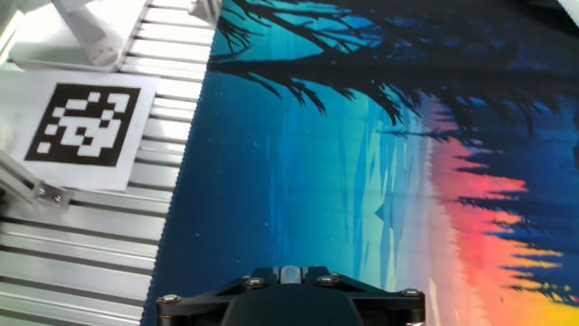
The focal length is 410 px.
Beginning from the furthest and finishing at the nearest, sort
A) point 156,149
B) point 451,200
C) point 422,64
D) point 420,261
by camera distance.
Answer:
point 422,64 > point 156,149 > point 451,200 > point 420,261

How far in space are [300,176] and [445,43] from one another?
36.3cm

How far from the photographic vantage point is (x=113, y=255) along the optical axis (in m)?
0.56

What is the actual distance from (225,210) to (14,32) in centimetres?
57.6

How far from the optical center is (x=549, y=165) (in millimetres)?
601

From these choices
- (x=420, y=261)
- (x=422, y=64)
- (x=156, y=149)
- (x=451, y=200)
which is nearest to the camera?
(x=420, y=261)

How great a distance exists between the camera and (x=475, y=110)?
65.1cm

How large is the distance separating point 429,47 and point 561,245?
377mm

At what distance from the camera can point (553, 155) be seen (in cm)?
60.8

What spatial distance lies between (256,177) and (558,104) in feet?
1.61

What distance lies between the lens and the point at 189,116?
0.67m

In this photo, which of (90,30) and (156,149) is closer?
(156,149)

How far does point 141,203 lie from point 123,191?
36 millimetres

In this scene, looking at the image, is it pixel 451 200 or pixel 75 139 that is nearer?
pixel 451 200

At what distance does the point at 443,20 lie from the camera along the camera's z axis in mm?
746

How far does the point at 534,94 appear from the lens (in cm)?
66.1

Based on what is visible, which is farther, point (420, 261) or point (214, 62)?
point (214, 62)

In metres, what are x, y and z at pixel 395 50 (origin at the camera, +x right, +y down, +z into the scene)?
(0.180, -0.207, 0.716)

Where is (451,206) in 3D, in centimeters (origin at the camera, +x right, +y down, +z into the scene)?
(22.3, 5.2, 57.6)

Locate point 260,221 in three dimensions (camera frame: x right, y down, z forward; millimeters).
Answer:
(-47, 74, 577)

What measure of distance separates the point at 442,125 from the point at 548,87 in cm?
19.6

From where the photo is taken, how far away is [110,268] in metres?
0.56

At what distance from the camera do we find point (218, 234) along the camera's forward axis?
0.57 m
